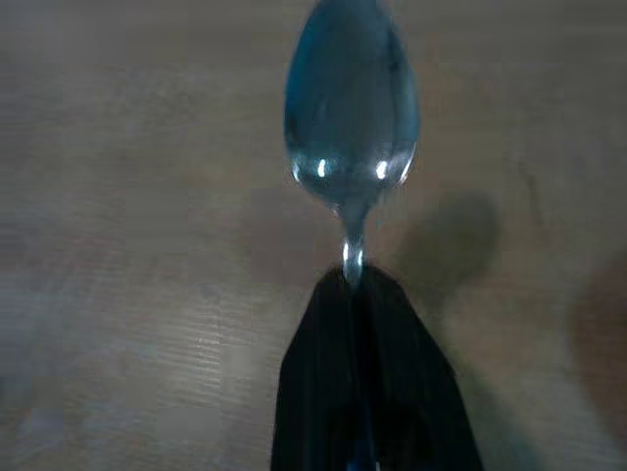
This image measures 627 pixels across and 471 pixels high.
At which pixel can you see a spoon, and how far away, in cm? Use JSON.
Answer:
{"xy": [350, 107], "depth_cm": 10.8}

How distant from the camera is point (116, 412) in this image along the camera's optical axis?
14.0 centimetres

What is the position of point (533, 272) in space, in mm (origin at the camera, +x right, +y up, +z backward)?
(76, -14, -138)

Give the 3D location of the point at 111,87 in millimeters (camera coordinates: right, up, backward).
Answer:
(-137, 97, -264)

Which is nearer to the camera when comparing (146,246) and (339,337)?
(339,337)

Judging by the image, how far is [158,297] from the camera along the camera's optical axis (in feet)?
0.539

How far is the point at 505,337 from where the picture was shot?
128 mm

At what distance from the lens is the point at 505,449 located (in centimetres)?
11.2

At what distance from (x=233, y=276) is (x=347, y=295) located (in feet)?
0.280

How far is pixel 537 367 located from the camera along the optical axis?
0.122 metres

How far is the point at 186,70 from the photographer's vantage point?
0.845 feet

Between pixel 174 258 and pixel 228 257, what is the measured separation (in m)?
0.026

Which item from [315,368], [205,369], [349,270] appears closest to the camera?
[315,368]

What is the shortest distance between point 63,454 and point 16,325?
66 mm

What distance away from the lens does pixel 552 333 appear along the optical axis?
126 millimetres

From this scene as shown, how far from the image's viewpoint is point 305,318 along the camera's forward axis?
0.083 m
